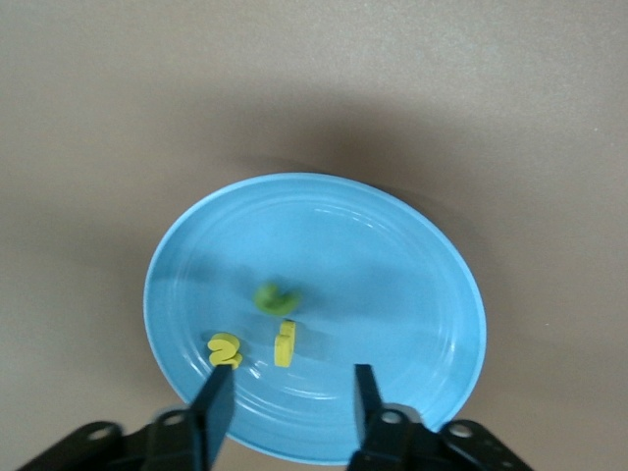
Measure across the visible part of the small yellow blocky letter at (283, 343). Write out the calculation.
Real size ≈ 2.7 cm
Edges: (280, 366), (288, 321)
Size in pixels = √((288 − 280)² + (366 − 321)²) = 46 px
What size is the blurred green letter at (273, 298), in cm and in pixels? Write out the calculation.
Real size ≈ 2.7 cm
Edges: (255, 293), (296, 306)
Size in pixels = √((296 − 255)² + (306 − 293)²) = 43 px
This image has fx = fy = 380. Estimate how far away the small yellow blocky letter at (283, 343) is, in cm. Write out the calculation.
Depth = focal length × real size / size in pixels = 380 × 2.7 / 46 = 22.3 cm
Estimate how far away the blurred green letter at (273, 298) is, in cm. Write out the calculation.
Depth = focal length × real size / size in pixels = 380 × 2.7 / 43 = 23.9 cm
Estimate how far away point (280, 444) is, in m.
0.259
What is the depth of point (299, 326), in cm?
24.0
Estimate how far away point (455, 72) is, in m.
0.179
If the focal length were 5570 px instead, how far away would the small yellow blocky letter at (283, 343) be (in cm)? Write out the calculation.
Depth = focal length × real size / size in pixels = 5570 × 2.7 / 46 = 326.9 cm
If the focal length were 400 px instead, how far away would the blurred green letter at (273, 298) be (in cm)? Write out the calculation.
Depth = focal length × real size / size in pixels = 400 × 2.7 / 43 = 25.1 cm
